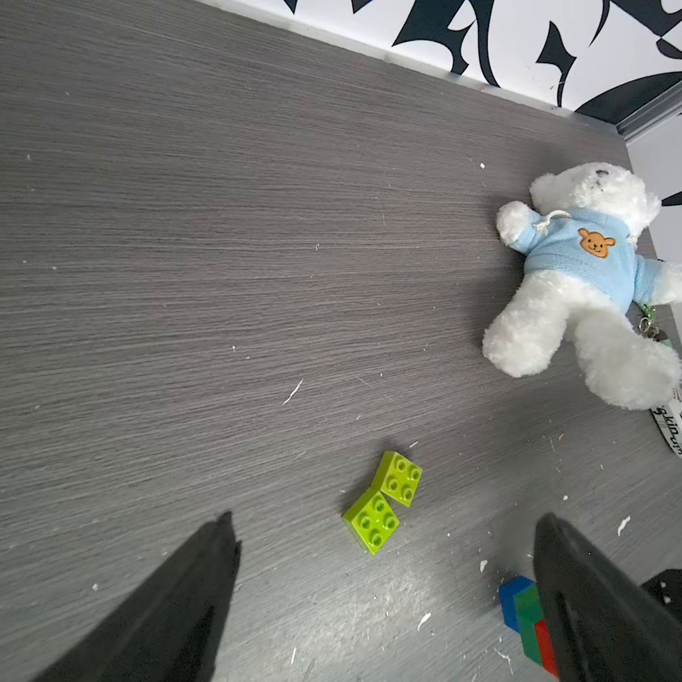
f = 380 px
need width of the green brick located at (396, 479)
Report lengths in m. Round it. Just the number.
0.04
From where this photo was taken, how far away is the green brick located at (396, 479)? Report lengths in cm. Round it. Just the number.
32
